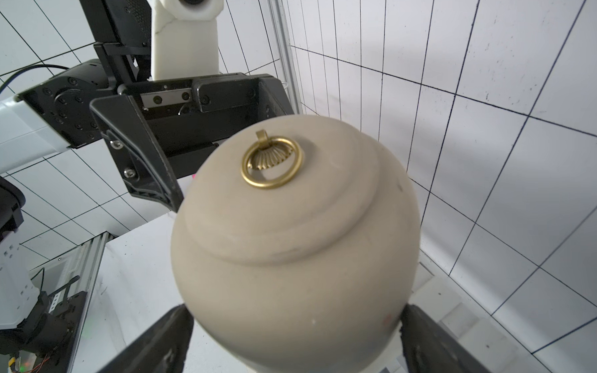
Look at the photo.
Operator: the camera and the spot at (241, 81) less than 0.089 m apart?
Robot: no
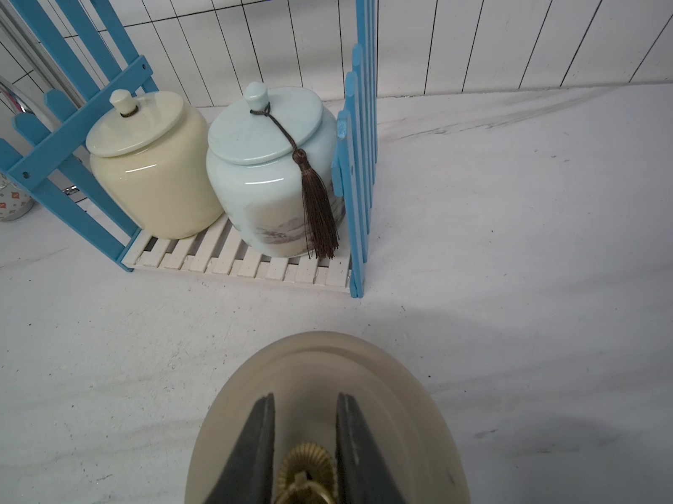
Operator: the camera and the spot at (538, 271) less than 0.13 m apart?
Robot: no
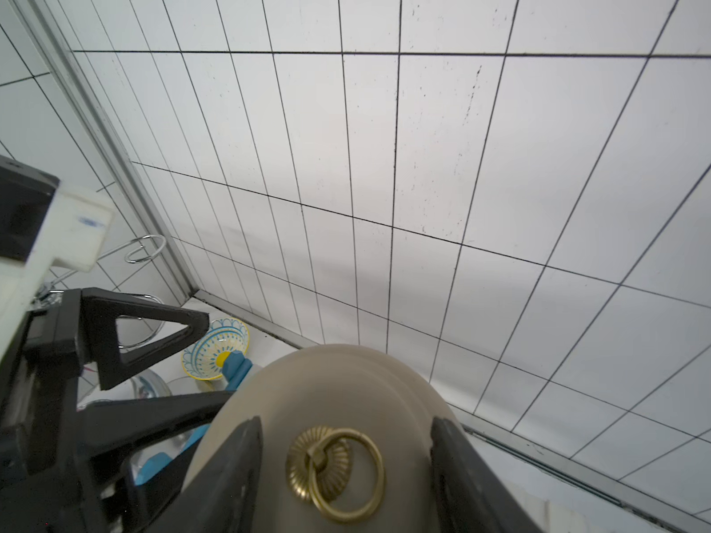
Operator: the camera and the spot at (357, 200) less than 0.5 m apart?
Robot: yes
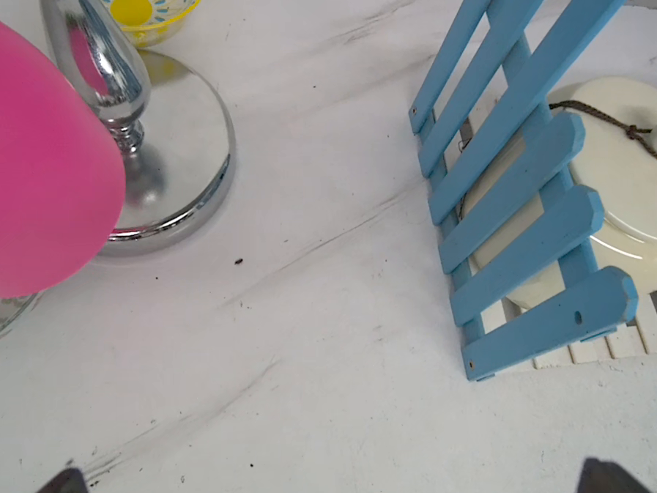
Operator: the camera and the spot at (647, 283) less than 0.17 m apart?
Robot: no
